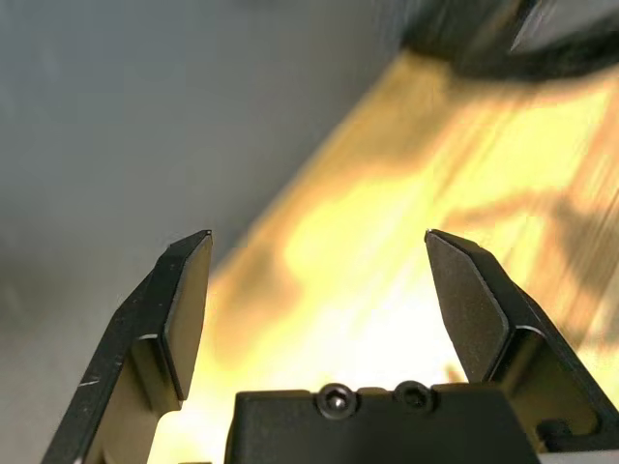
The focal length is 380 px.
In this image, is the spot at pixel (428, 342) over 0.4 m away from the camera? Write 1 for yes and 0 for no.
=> 0
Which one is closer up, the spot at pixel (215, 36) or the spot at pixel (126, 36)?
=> the spot at pixel (126, 36)
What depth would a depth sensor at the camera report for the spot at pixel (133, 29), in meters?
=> 0.194 m
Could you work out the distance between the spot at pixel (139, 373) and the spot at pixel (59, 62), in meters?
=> 0.166 m
